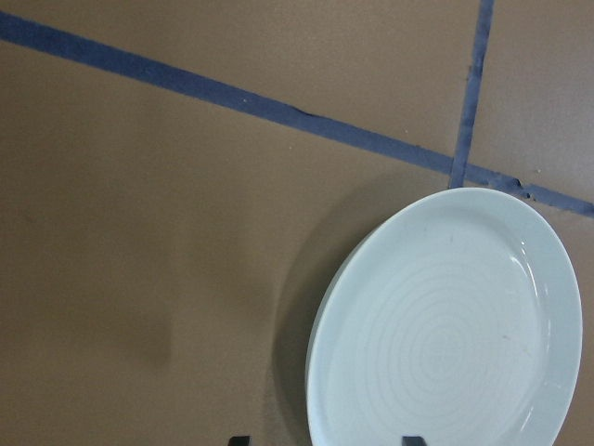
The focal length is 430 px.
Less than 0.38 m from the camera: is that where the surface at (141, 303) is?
Yes
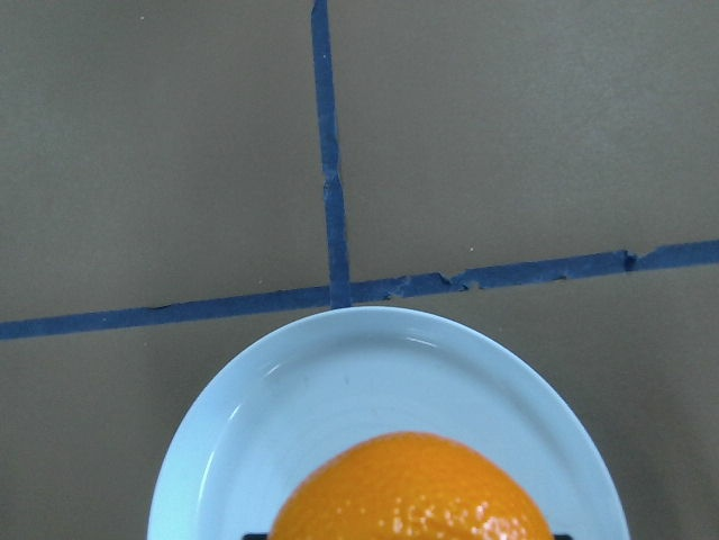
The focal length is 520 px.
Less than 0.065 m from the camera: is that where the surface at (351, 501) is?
No
